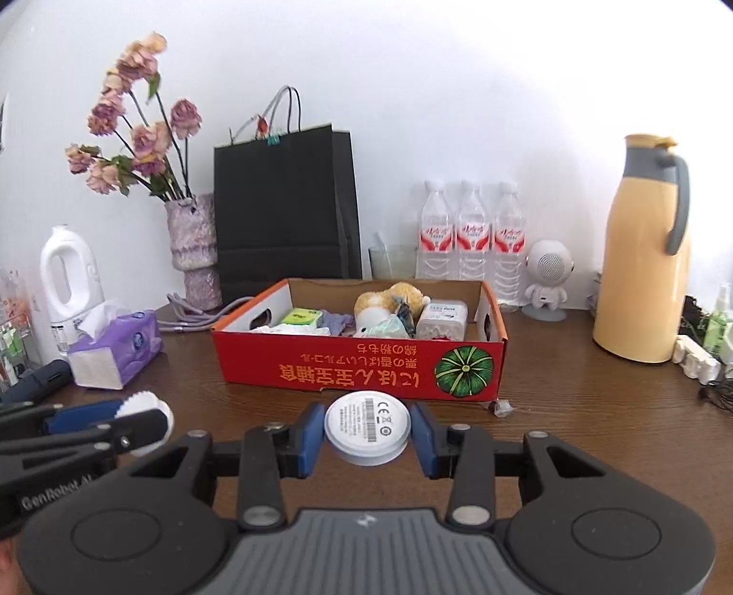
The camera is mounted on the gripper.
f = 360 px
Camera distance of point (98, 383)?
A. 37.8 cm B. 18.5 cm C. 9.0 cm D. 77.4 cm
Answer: A.
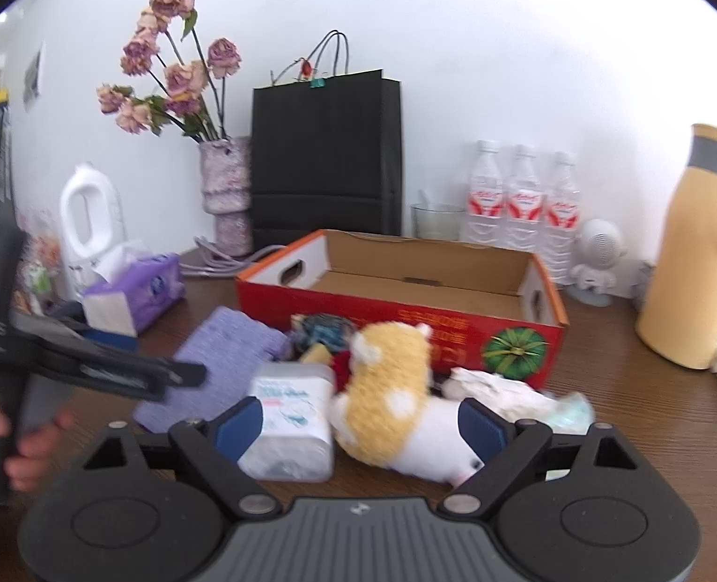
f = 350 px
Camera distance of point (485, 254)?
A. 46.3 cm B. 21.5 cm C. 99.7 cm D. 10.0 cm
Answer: A.
